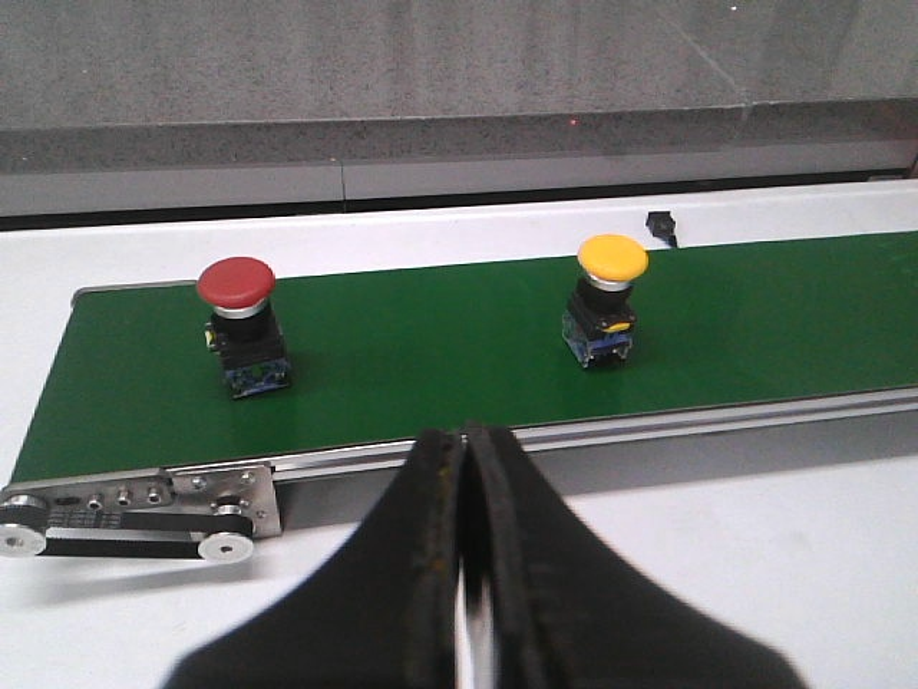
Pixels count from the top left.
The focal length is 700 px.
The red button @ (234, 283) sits 0.351 meters from the camera.
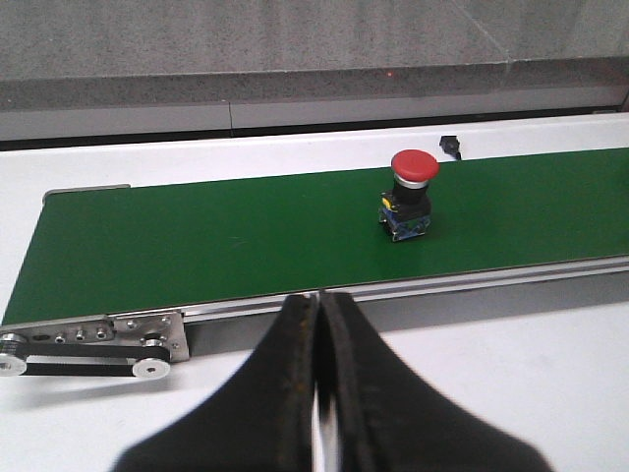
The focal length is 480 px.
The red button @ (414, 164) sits 0.380 meters from the camera.
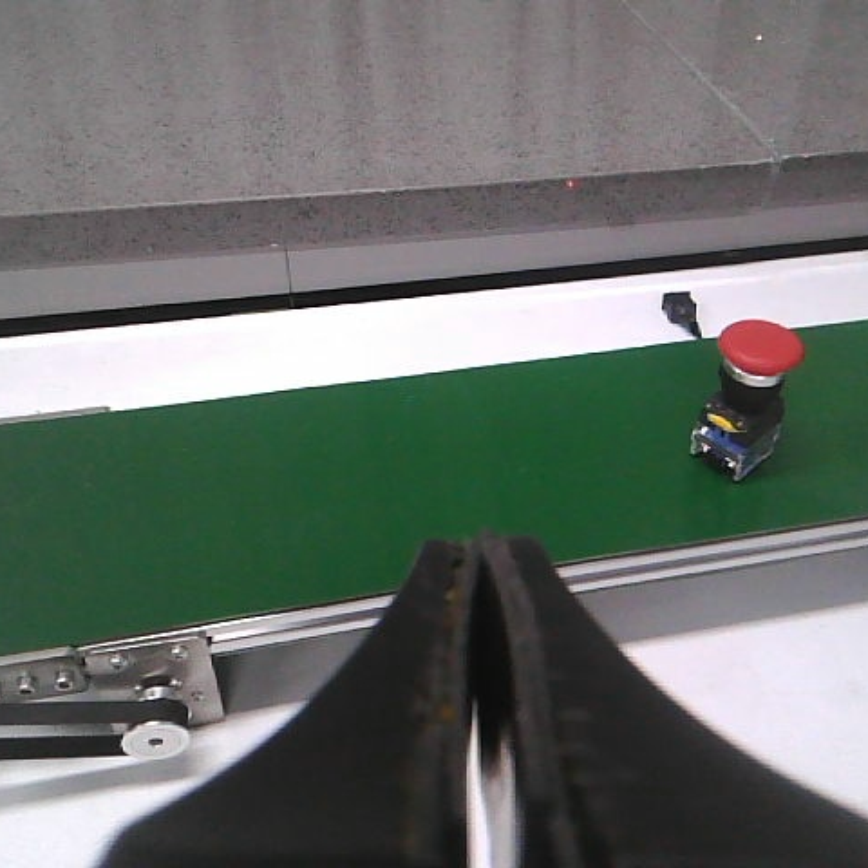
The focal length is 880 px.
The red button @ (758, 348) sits 0.405 meters from the camera.
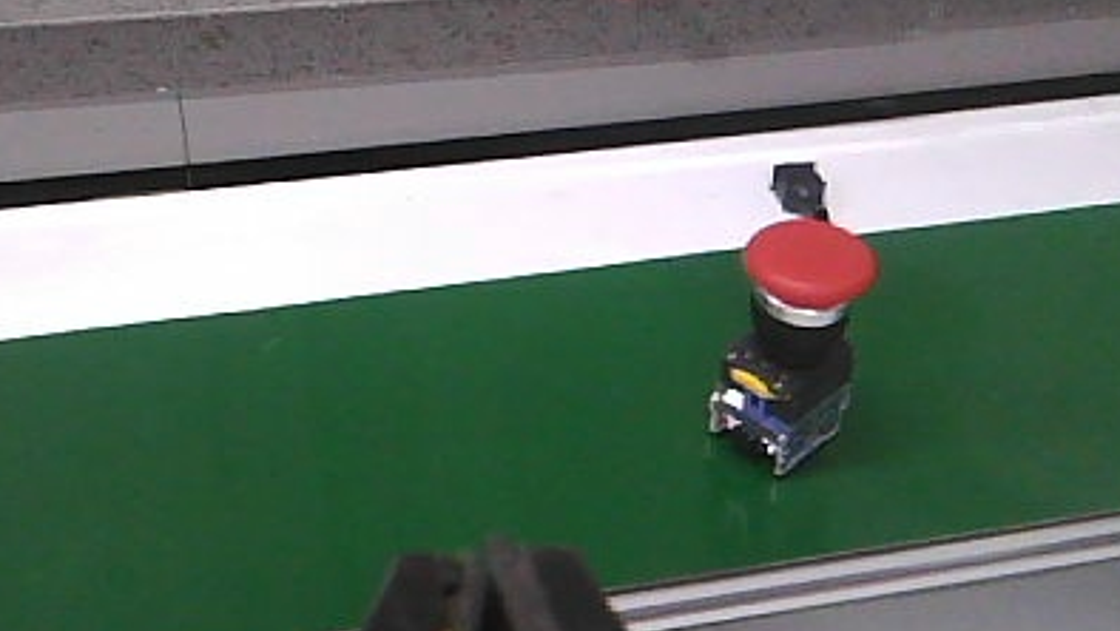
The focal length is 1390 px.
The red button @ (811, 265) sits 0.402 meters from the camera.
